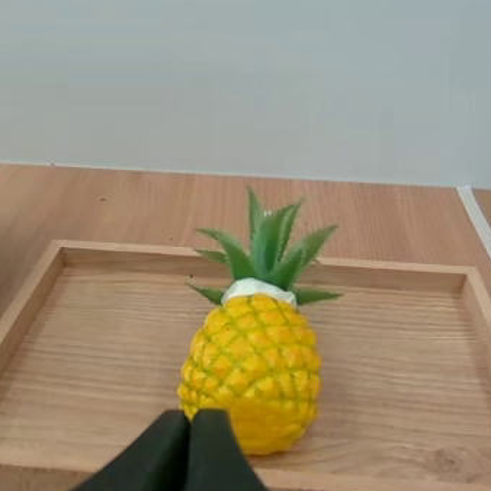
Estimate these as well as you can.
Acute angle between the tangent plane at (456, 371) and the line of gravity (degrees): 89
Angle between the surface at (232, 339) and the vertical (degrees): 77
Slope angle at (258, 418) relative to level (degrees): 84
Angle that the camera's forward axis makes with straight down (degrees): 57
